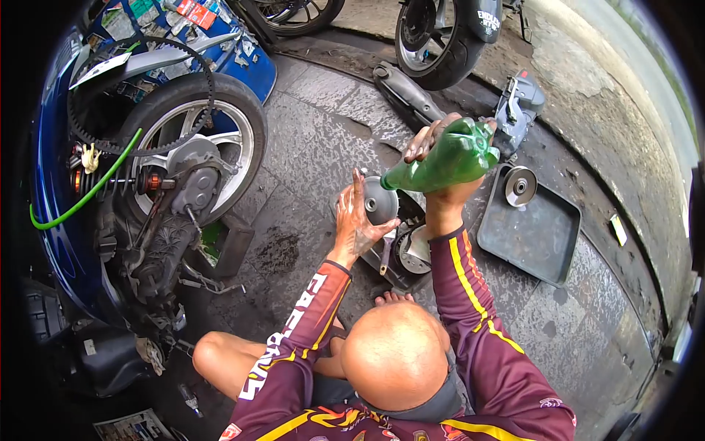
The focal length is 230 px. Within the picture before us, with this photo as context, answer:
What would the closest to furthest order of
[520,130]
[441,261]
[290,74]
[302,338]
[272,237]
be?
[441,261]
[302,338]
[520,130]
[272,237]
[290,74]

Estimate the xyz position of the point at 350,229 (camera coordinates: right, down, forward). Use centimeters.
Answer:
(-2.4, 1.9, 41.2)

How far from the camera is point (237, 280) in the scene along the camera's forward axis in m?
0.732

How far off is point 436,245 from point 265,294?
64.6 cm

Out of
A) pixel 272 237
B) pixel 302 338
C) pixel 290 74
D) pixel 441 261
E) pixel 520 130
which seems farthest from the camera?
pixel 290 74

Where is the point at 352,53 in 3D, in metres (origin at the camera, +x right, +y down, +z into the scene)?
(-0.048, -0.740, 0.813)

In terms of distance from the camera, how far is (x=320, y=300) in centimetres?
37.6

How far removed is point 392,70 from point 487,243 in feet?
2.032

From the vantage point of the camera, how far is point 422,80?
1.931ft

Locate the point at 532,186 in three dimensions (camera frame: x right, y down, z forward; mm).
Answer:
(496, -95, 524)

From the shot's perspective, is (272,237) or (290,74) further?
(290,74)

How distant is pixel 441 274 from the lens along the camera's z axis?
0.287 m

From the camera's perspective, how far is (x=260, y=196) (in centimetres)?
75.9

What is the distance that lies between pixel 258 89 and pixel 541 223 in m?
1.149

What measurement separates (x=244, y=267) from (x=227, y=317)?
24.9 centimetres

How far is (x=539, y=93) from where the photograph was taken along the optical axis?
21.52 inches

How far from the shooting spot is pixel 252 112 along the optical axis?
0.475 meters

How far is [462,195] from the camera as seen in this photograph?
0.231 m

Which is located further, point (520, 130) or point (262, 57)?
point (262, 57)

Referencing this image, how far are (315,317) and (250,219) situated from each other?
1.785 feet

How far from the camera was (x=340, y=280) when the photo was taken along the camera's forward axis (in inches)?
15.66

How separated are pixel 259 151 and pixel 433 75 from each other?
0.559 m
